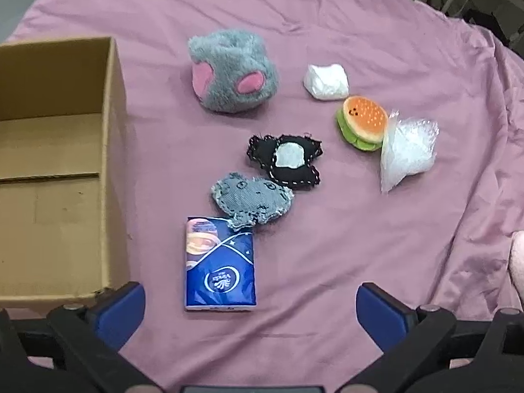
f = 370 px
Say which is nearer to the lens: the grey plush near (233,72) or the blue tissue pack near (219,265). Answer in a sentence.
The blue tissue pack is nearer the lens.
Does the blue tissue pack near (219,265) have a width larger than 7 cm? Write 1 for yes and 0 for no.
0
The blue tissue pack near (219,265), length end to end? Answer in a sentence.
It's about 7.1 cm long.
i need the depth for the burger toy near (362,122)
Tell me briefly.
Roughly 34.3 cm from the viewpoint.
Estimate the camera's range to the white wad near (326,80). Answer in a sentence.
It's 37.5 cm away.
